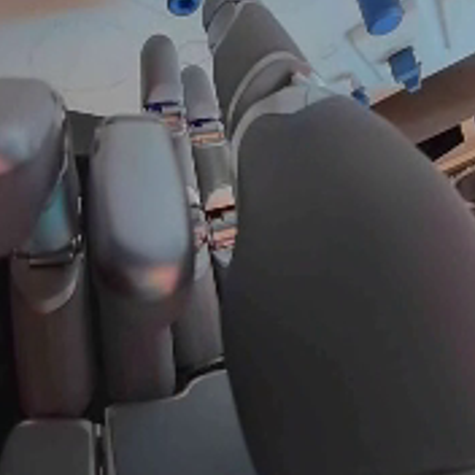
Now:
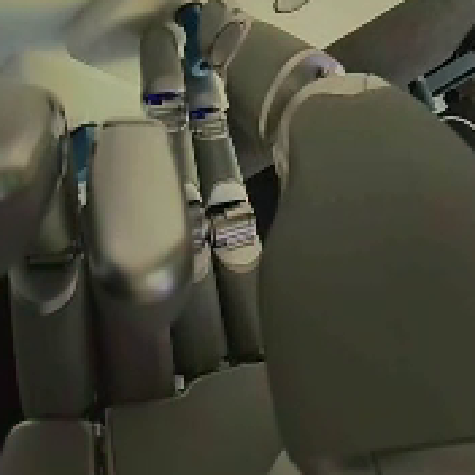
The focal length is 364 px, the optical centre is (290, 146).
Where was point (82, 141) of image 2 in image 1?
[406, 59]
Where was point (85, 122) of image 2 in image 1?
[404, 49]
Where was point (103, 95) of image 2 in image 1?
[423, 33]
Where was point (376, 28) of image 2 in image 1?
out of view
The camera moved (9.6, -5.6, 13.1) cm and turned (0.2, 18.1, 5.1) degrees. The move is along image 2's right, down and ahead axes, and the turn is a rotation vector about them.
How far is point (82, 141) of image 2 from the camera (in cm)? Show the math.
Same point in image 1: (406, 59)
Lens distortion: too large to triangulate
Depth by eye ≈ 15.8 cm
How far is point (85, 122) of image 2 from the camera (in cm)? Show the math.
Same point in image 1: (404, 49)
Lens distortion: too large to triangulate
Depth by eye ≈ 16.3 cm
